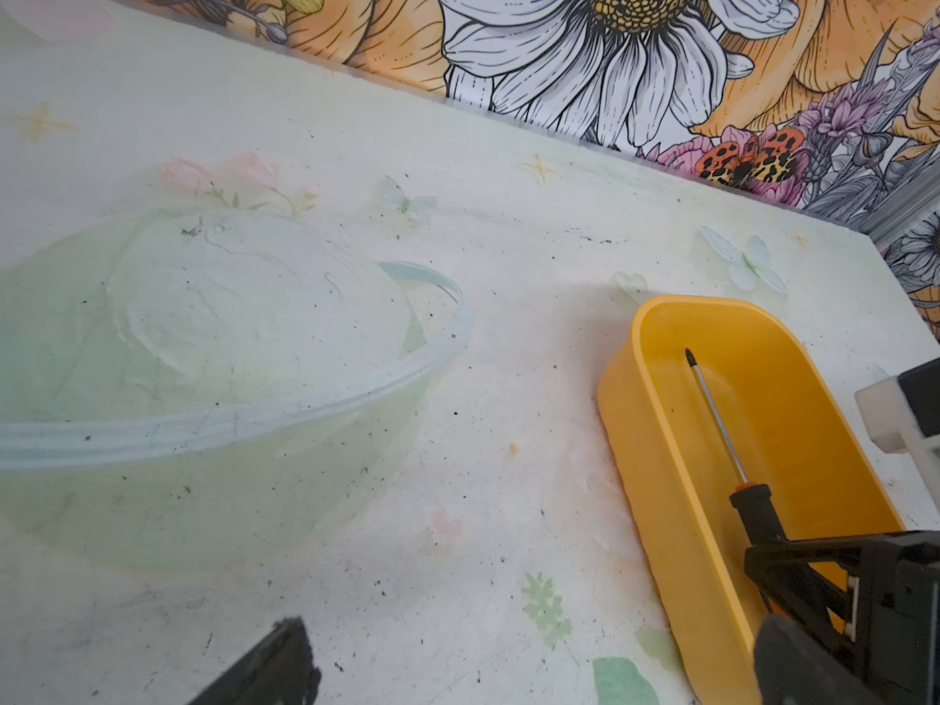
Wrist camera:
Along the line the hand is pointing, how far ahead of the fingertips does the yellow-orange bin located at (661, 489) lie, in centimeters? Approx. 13.3cm.
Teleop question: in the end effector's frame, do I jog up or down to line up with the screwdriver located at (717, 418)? It's down in the gripper's frame.
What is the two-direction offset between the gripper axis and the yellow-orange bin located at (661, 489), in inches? The gripper should go 2.7in right and 2.6in down.
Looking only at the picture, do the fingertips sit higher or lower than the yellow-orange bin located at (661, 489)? In the picture, the fingertips appear lower than the yellow-orange bin located at (661, 489).
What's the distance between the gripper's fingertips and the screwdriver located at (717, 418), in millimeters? The gap is 284mm.
